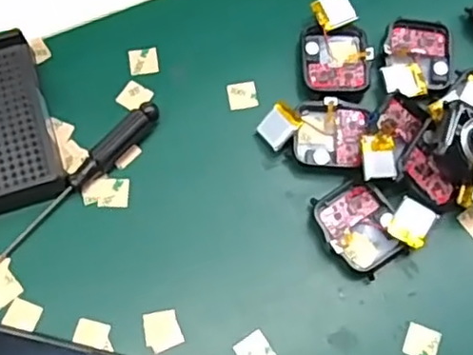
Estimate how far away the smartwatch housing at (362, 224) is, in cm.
32.5
